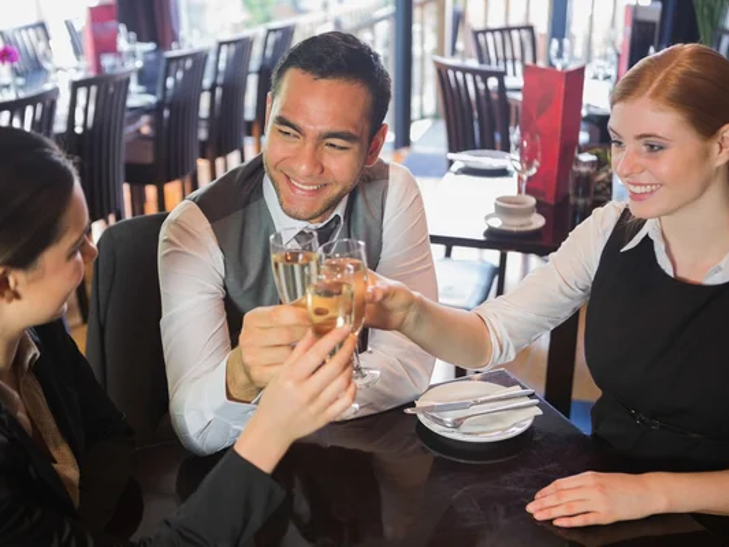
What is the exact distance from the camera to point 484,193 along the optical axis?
2.83 meters

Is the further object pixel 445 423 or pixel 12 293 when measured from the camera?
pixel 445 423

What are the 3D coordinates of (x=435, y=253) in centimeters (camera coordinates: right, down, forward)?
(36, -10, 426)

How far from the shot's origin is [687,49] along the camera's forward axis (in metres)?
1.55

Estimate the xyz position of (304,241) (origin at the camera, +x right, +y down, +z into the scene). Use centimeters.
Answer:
(-9, -5, 126)

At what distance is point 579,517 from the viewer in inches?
46.3

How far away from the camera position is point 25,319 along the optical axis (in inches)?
46.0

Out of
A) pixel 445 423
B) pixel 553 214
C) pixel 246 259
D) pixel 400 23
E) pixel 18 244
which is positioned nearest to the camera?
pixel 18 244

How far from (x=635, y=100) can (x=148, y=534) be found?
1.12 meters

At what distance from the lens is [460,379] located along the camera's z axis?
157cm

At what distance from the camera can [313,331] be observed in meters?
1.18

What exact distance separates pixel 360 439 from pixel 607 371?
55 centimetres

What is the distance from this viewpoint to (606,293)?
1.65m

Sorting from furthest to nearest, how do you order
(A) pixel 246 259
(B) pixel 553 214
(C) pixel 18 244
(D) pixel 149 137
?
(D) pixel 149 137 → (B) pixel 553 214 → (A) pixel 246 259 → (C) pixel 18 244

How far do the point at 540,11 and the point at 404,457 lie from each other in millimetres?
5531

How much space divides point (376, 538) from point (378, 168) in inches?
39.4

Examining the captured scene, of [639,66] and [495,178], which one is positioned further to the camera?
[495,178]

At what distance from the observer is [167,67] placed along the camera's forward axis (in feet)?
13.7

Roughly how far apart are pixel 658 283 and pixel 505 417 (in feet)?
1.41

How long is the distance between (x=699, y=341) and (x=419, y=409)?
537mm

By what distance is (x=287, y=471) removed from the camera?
4.23ft

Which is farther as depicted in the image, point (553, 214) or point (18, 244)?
point (553, 214)

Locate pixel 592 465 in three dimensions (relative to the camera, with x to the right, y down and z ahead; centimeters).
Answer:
(35, 30, 132)
